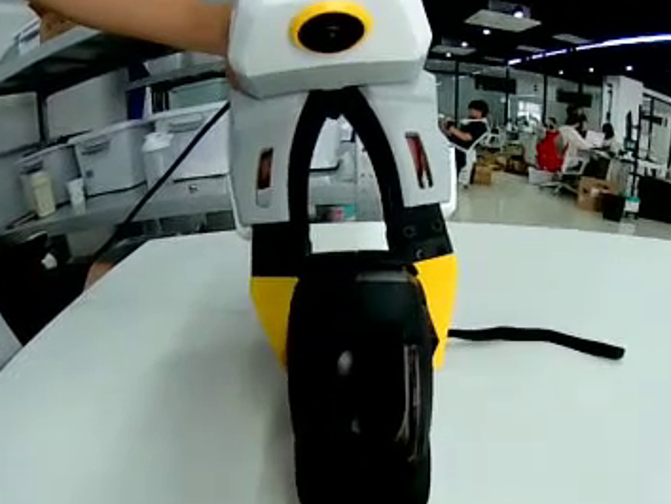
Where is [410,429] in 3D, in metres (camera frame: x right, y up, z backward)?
(0.021, -0.049, -0.102)

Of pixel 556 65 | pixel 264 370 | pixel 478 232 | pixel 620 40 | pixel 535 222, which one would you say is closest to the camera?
pixel 264 370

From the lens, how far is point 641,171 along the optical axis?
12.680ft

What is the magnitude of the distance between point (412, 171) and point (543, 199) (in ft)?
14.790

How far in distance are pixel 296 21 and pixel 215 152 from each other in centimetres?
114.9

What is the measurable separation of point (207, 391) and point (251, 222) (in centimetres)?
9.9

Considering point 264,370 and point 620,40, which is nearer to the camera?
point 264,370

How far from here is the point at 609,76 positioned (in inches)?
182.68

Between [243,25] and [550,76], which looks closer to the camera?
[243,25]

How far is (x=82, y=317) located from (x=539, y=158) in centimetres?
523.3

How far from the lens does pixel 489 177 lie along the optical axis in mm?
4337

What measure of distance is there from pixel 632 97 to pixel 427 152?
6.517 m

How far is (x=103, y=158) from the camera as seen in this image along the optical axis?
1205 mm

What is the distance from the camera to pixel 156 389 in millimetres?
202

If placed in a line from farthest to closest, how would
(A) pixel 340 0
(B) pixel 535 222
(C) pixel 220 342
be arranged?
1. (B) pixel 535 222
2. (C) pixel 220 342
3. (A) pixel 340 0

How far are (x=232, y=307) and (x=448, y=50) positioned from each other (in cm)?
608.9

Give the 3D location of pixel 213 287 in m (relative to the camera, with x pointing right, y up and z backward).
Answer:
(-0.105, -0.027, -0.334)

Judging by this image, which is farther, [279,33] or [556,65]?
[556,65]

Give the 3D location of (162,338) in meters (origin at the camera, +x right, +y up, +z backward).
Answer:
(-0.122, -0.055, -0.257)

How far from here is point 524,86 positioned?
203.54 inches

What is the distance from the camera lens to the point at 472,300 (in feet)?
0.938

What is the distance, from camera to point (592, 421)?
156 mm

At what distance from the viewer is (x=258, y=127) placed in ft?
0.554
